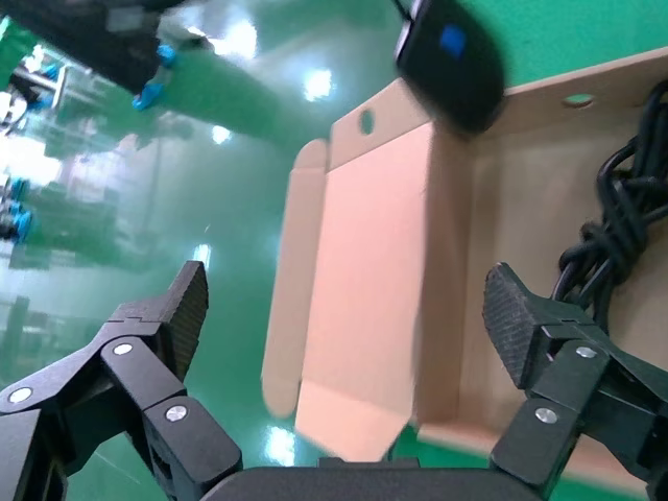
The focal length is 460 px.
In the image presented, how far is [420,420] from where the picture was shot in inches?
12.66

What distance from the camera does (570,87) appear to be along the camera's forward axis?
11.30 inches

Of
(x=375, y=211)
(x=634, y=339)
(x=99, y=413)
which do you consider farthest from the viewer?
(x=375, y=211)

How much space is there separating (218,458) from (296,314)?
15.88 inches

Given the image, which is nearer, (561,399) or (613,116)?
(561,399)

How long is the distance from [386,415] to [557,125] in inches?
9.73

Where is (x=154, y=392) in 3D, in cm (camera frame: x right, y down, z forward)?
(-3.8, 3.0, 9.3)

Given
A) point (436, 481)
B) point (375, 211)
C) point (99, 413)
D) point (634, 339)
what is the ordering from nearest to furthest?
point (436, 481)
point (99, 413)
point (634, 339)
point (375, 211)

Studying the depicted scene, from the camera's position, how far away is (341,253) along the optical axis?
443 mm

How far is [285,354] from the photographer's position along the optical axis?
0.481 metres

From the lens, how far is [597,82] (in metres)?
0.278

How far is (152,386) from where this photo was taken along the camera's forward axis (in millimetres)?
95

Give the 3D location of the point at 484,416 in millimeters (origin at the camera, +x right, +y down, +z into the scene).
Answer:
(109, 120, 329)

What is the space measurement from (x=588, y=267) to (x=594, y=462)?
11.6cm

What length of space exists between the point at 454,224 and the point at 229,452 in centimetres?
30.3

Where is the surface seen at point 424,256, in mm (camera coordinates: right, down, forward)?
(66, 4, 339)

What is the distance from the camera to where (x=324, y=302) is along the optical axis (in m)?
0.450

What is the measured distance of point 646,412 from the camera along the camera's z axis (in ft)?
0.324

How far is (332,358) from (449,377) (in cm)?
12.3

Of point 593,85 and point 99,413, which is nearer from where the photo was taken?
point 99,413

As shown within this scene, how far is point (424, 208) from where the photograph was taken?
346 mm

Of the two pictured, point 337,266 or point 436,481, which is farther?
point 337,266

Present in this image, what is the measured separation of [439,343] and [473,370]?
3.3 cm
